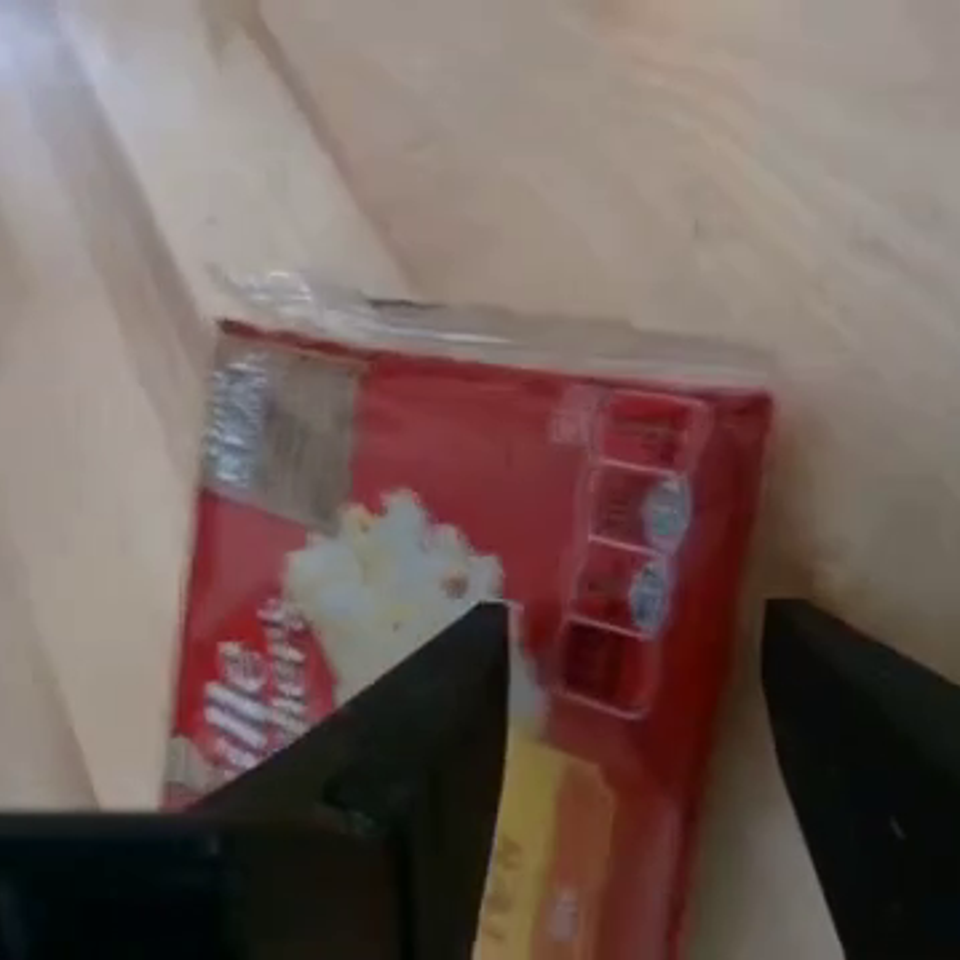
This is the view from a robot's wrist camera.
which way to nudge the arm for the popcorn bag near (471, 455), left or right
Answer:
left
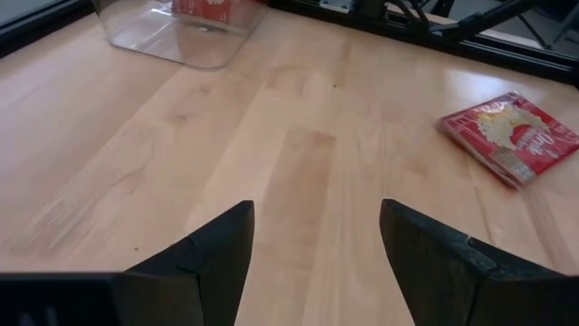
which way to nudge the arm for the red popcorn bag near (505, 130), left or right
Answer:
right
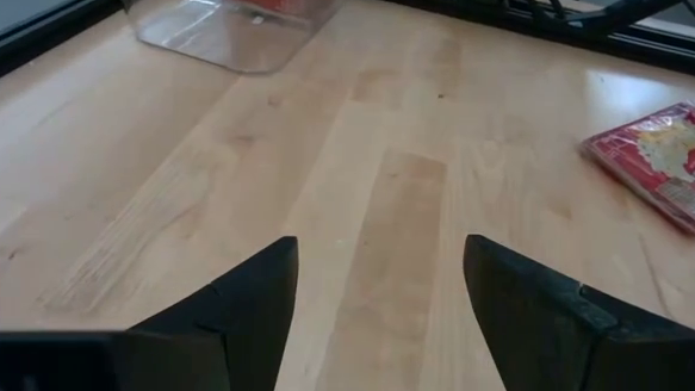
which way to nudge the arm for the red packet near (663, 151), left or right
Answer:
right
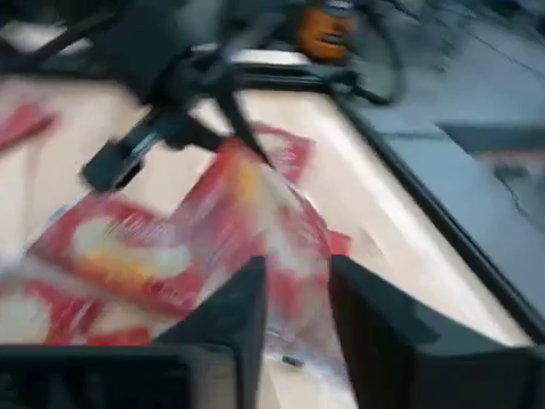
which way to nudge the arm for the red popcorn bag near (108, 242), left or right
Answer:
left
